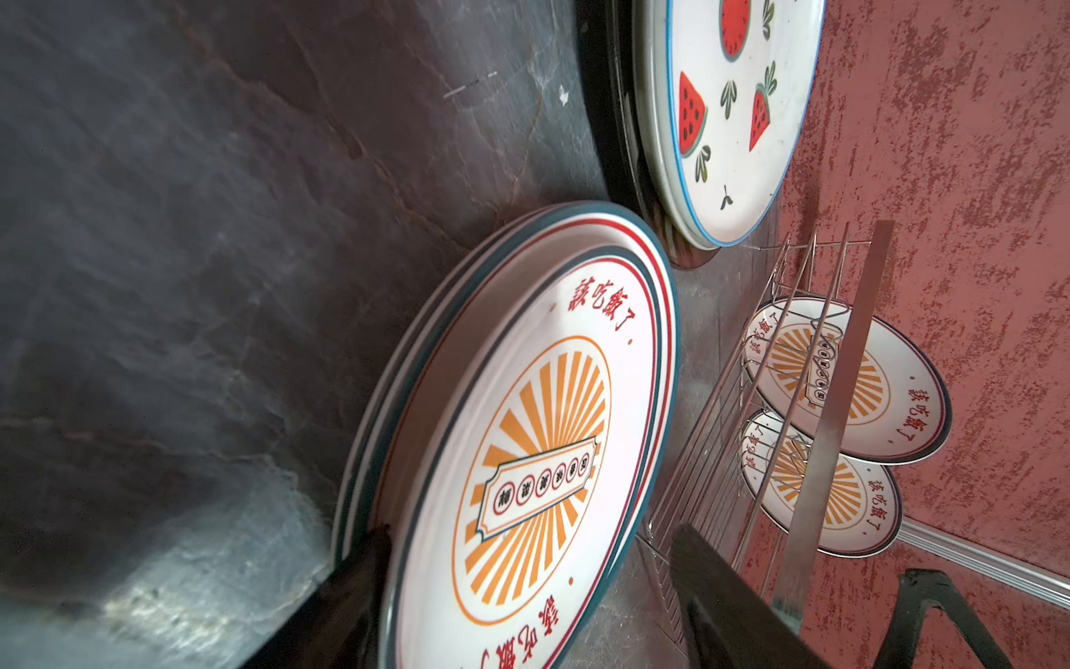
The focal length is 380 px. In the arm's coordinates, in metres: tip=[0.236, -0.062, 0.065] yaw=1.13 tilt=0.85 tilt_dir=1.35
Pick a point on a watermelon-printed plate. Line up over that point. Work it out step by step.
Watermelon-printed plate: at (726, 57)
Where the gripper would land: (462, 492)
Offset right in the picture ≈ 0.183 m
Offset up in the picture ≈ 0.147 m
Picture right, in the arm's axes = (cos(yaw), sin(yaw)) = (cos(1.13), sin(1.13)) = (0.427, 0.904)
Picture up, in the arm's axes = (-sin(yaw), cos(yaw)) = (-0.904, 0.427)
Move = offset right × picture right + offset up × picture up = 0.183 × (0.427, 0.904) + 0.147 × (-0.904, 0.427) = (-0.055, 0.228) m
Target = tip + move = (0.236, -0.062) + (-0.055, 0.228) = (0.181, 0.166) m
Length of the move = √((-0.055)² + 0.228²) = 0.235 m
Lined up before moving (within 0.02 m)? 0.235 ≥ 0.02, so no
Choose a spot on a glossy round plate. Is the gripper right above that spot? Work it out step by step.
Glossy round plate: at (897, 430)
Where the gripper would land: (462, 492)
Offset right in the picture ≈ 0.380 m
Offset up in the picture ≈ -0.103 m (measured in the arm's xy plane; from this camera angle, the point appears above the landing spot)
Picture right, in the arm's axes = (cos(yaw), sin(yaw)) = (cos(1.13), sin(1.13)) = (0.427, 0.904)
Picture up, in the arm's axes = (-sin(yaw), cos(yaw)) = (-0.904, 0.427)
Move = offset right × picture right + offset up × picture up = 0.380 × (0.427, 0.904) + (-0.103) × (-0.904, 0.427) = (0.255, 0.300) m
Target = tip + move = (0.236, -0.062) + (0.255, 0.300) = (0.491, 0.238) m
Length of the move = √(0.255² + 0.300²) = 0.394 m
Lined up (within 0.02 m)? 0.394 ≥ 0.02, so no
